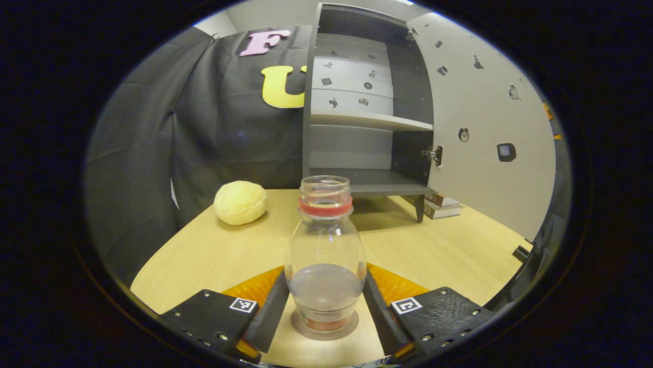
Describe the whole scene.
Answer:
A wide-angle view shows a light wooden tabletop with a pale yellow round object and a small cabinet whose door is open. Dark fabric hangs behind with a pink letter F and a yellow letter U on it. In the foreground, a clear bottle stands between two gripper fingers.
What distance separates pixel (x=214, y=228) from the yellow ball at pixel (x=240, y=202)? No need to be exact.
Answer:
0.13 m.
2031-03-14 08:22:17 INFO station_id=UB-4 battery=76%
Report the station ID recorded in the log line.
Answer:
UB-4
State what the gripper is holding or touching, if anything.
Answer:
The gripper has a clear plastic bottle between its fingers.
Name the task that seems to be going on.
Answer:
Picking up or placing a bottle
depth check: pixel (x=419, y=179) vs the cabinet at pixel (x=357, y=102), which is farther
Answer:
The cabinet at pixel (x=357, y=102).
